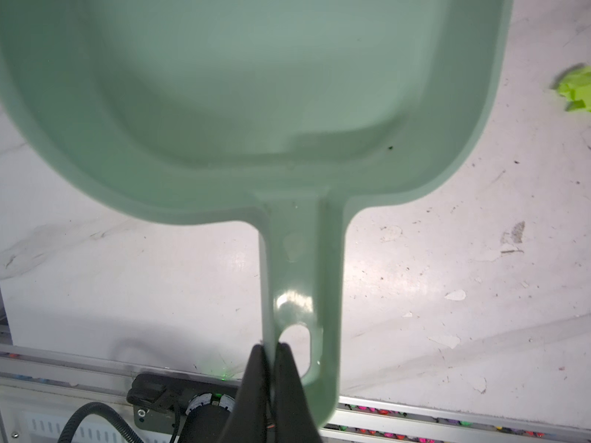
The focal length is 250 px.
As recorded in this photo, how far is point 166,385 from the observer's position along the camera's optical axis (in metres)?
0.266

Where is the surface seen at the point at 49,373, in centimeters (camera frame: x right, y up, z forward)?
(-30.2, -17.5, 27.9)

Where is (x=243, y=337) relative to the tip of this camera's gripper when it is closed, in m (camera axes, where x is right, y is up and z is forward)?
(-0.046, -0.066, 0.168)

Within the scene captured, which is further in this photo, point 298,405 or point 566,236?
point 566,236

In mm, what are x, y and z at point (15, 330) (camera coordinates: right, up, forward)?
(-331, -121, 264)

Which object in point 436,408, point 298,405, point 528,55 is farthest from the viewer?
point 436,408

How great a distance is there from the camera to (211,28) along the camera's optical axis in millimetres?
85

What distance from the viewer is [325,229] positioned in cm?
8.4

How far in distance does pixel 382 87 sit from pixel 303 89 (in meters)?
0.033

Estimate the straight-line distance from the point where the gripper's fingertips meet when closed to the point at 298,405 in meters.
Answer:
0.029

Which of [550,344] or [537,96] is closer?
[537,96]

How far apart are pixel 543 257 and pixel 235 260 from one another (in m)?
0.275

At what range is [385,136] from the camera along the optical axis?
109 mm

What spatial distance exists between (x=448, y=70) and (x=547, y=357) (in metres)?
0.303

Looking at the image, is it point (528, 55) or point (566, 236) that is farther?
point (566, 236)

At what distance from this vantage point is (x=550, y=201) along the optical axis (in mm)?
227

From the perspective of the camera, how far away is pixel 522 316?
0.834 ft

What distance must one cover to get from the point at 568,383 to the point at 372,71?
13.95 inches

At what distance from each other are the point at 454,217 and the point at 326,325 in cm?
19.1

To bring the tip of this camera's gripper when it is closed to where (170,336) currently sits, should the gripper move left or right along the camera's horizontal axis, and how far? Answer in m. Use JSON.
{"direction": "left", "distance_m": 0.128}

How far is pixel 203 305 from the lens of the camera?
0.830ft

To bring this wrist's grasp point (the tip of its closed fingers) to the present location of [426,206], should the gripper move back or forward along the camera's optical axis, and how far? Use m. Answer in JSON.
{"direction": "forward", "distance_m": 0.134}

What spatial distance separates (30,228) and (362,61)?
33.5cm

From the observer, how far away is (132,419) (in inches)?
11.37

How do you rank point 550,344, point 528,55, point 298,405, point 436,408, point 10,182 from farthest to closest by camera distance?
1. point 436,408
2. point 550,344
3. point 10,182
4. point 528,55
5. point 298,405

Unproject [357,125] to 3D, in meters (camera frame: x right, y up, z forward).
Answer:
(0.025, 0.038, 0.107)

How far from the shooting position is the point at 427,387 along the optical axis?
0.275m
